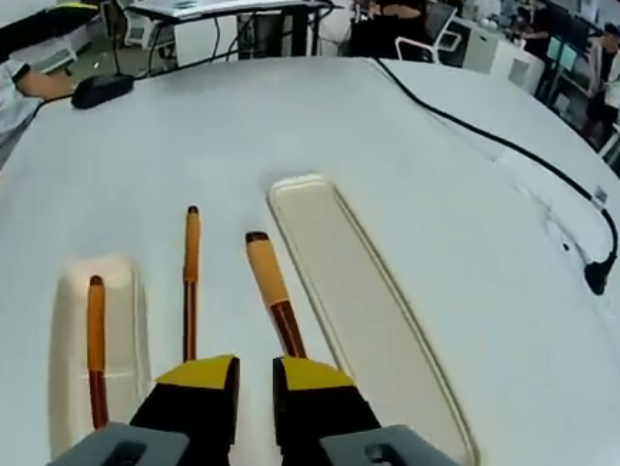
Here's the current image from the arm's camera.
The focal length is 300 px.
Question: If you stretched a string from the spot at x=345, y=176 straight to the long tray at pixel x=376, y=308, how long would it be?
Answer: 12.3 cm

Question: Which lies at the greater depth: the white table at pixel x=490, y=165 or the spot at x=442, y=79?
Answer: the spot at x=442, y=79

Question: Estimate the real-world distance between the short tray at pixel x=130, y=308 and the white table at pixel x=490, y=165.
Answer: 38.4 cm

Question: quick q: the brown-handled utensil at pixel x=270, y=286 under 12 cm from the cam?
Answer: no

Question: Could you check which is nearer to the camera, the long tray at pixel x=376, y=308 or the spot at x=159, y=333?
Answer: the spot at x=159, y=333

